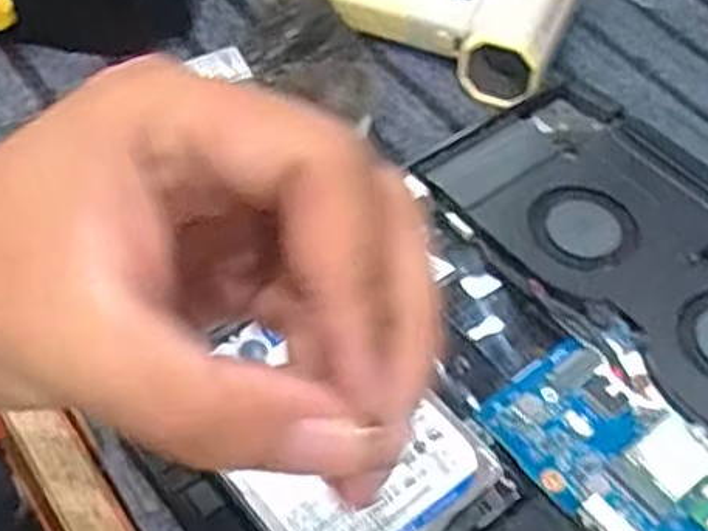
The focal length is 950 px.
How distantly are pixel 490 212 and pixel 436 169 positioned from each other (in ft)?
0.098

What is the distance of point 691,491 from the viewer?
29.9cm

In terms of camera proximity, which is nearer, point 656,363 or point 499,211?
point 656,363

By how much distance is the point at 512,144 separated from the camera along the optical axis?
39.0cm

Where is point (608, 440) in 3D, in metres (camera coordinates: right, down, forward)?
(0.084, 0.058, 0.312)

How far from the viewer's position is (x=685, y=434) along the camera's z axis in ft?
1.020

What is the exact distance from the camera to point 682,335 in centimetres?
33.6

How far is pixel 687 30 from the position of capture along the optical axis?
48.4 centimetres

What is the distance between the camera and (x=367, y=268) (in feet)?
0.562

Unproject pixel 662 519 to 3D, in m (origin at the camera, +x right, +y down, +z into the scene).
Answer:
(0.096, 0.079, 0.294)

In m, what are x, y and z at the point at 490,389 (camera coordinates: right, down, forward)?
(0.047, 0.042, 0.324)

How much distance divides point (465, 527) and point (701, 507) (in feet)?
0.248

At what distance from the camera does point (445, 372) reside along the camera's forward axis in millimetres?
325

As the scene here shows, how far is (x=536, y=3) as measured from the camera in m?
0.428

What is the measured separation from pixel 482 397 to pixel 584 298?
5.7cm

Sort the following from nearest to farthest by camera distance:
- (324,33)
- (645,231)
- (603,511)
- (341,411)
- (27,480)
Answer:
(341,411) < (603,511) < (645,231) < (324,33) < (27,480)

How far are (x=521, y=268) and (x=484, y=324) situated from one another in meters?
0.030

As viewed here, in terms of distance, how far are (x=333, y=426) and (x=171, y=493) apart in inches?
5.87

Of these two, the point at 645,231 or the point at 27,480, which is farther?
the point at 27,480

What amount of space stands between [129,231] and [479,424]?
16.6 centimetres

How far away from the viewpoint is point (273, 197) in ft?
0.570

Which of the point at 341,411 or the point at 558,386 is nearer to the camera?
the point at 341,411

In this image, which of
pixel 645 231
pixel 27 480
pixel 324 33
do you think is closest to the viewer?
pixel 645 231
